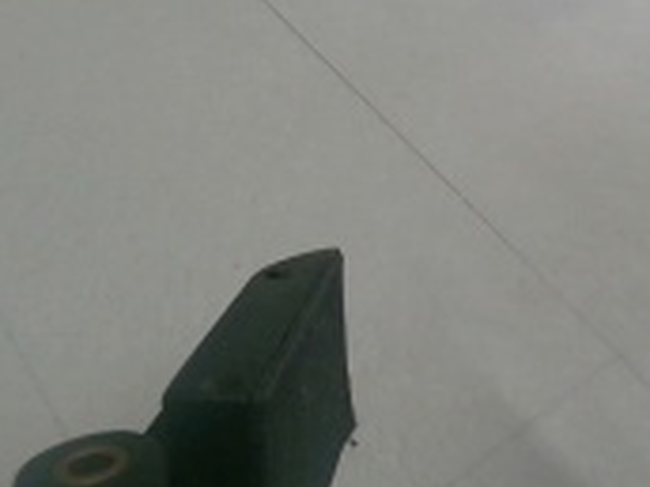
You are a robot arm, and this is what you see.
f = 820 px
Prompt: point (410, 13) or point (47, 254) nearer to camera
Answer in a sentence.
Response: Between point (410, 13) and point (47, 254), the one that comes first in depth is point (47, 254).

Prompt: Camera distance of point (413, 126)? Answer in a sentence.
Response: From the lens, point (413, 126) is about 0.20 m away.

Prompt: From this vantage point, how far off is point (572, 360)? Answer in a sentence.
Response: Relative to the camera, point (572, 360) sits at a depth of 0.16 m.

